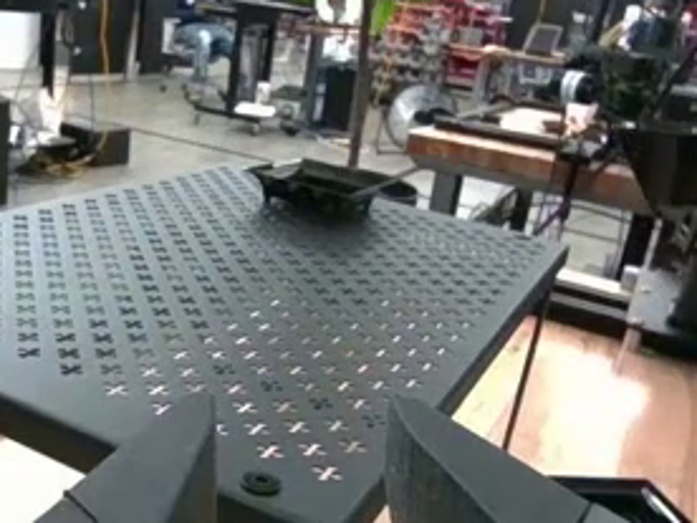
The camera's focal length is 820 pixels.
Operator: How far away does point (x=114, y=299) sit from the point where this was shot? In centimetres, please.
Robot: 29.1 centimetres.
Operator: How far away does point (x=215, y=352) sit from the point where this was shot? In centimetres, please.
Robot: 25.9 centimetres.
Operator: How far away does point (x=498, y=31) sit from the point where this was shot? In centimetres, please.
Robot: 345.1 centimetres.
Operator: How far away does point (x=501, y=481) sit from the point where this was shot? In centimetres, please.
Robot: 8.1 centimetres.
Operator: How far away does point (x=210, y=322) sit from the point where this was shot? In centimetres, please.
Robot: 28.4 centimetres.
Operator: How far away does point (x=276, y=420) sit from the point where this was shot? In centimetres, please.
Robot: 22.2 centimetres.
